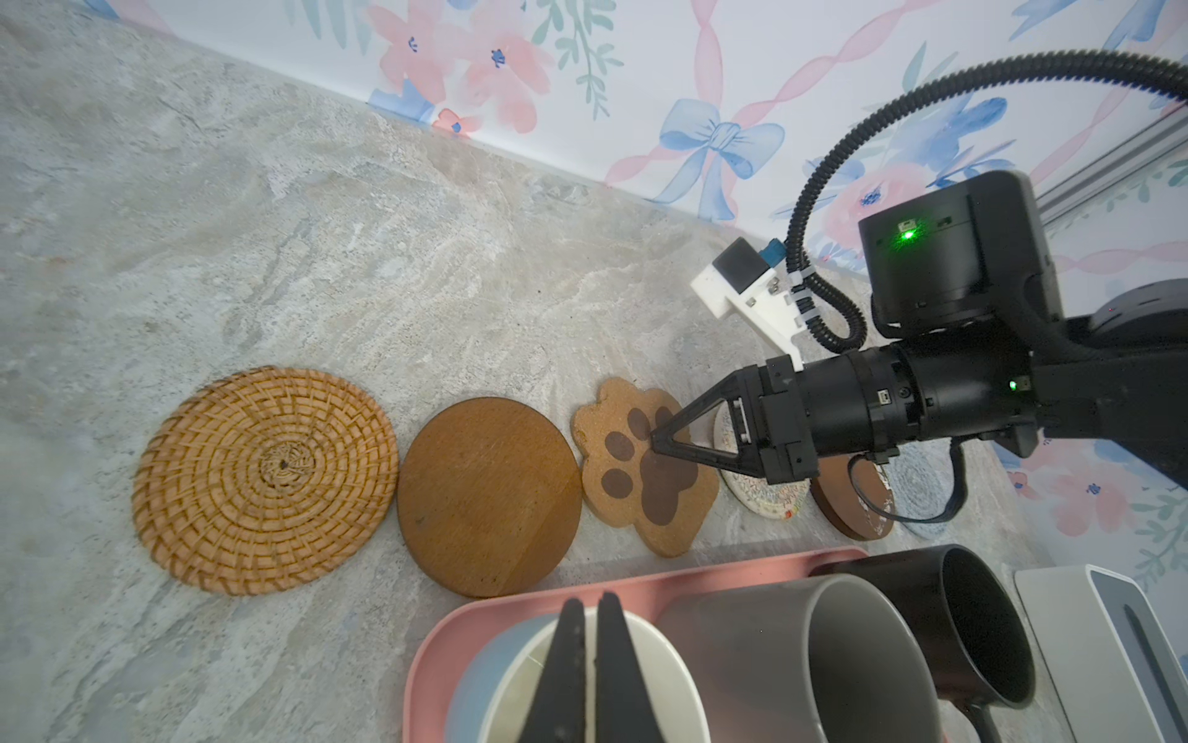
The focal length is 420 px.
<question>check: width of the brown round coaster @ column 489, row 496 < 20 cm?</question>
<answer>Yes</answer>
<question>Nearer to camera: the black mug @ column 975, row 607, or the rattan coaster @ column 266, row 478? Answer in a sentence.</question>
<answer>For the black mug @ column 975, row 607 versus the rattan coaster @ column 266, row 478, closer to the camera is the rattan coaster.</answer>
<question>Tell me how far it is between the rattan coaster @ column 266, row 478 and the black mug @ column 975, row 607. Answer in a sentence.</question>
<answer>The actual distance between the rattan coaster @ column 266, row 478 and the black mug @ column 975, row 607 is close to 43.7 cm.</answer>
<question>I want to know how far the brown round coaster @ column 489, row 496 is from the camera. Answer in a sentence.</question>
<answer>The brown round coaster @ column 489, row 496 sits 24.3 cm from the camera.</answer>
